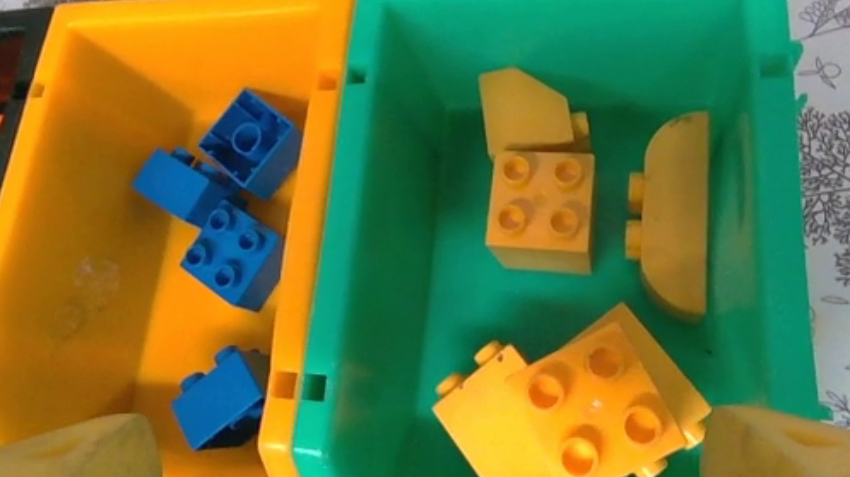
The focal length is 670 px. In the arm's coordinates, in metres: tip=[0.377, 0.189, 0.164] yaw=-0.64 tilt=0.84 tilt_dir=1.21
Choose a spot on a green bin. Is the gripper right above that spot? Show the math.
Green bin: pixel (401, 291)
Going straight down, the gripper lands at: (518, 439)
Gap right in the picture: about -0.041 m
Gap up in the picture: about 0.045 m
Picture right, in the arm's axes = (cos(yaw), sin(yaw)) = (cos(-0.64), sin(-0.64)) = (0.802, -0.597)
Picture up, in the arm's axes = (-sin(yaw), cos(yaw)) = (0.597, 0.802)
Move = gap right * picture right + gap up * picture up = -0.041 * (0.802, -0.597) + 0.045 * (0.597, 0.802) = (-0.006, 0.061) m
Goal = tip + move = (0.377, 0.189) + (-0.006, 0.061) = (0.371, 0.250) m
Length of the move = sqrt((-0.006)^2 + 0.061^2) = 0.061 m
Lined up (within 0.02 m)? 0.061 >= 0.02, so no
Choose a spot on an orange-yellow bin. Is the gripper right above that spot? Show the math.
Orange-yellow bin: pixel (57, 274)
Going straight down, the gripper lands at: (518, 439)
Gap right in the picture: about -0.162 m
Gap up in the picture: about 0.057 m
Picture right, in the arm's axes = (cos(yaw), sin(yaw)) = (cos(-0.64), sin(-0.64)) = (0.802, -0.597)
Picture up, in the arm's axes = (-sin(yaw), cos(yaw)) = (0.597, 0.802)
Move = gap right * picture right + gap up * picture up = -0.162 * (0.802, -0.597) + 0.057 * (0.597, 0.802) = (-0.096, 0.142) m
Goal = tip + move = (0.377, 0.189) + (-0.096, 0.142) = (0.281, 0.331) m
Length of the move = sqrt((-0.096)^2 + 0.142^2) = 0.171 m
Lined up (within 0.02 m)? 0.171 >= 0.02, so no
